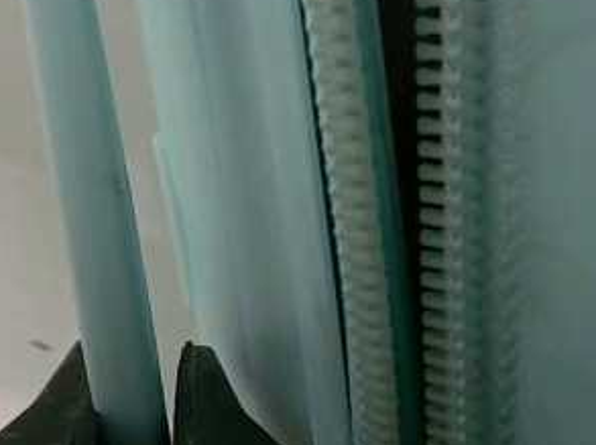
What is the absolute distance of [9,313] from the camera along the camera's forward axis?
187 millimetres

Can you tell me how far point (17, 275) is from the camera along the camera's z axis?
18.4cm

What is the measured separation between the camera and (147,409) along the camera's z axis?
109 millimetres

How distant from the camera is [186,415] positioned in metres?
0.102

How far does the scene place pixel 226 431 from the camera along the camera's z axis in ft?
0.315

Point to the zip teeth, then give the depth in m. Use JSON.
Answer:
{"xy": [352, 181], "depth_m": 0.163}

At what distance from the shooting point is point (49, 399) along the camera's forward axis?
10.5 cm

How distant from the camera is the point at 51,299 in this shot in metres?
0.189

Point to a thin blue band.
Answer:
(72, 120)
